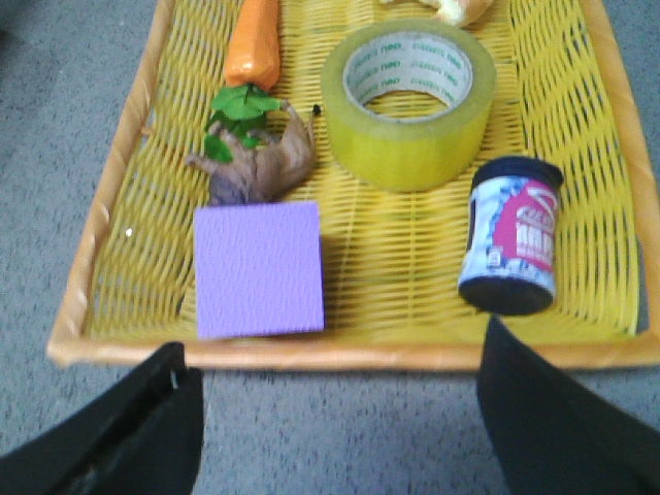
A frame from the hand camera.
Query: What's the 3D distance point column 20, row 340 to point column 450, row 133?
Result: About 291 millimetres.
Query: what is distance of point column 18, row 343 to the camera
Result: About 316 millimetres.
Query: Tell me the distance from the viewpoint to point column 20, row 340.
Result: About 317 millimetres.
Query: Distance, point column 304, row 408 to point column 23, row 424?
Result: About 161 millimetres.
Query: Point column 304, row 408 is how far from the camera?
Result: About 278 millimetres.
